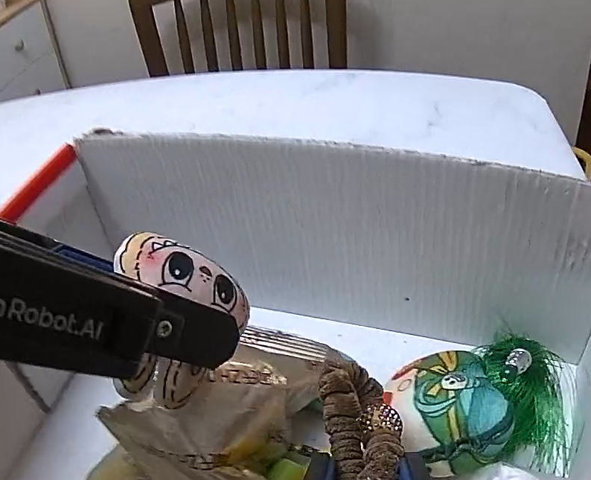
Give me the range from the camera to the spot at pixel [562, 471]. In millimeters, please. 210 mm
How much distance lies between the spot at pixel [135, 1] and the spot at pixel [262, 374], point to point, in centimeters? 106.1 cm
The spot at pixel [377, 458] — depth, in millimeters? 130 mm
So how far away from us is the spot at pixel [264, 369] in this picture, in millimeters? 223 mm
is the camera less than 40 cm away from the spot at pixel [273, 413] yes
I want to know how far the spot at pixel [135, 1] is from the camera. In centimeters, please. 106.1 cm
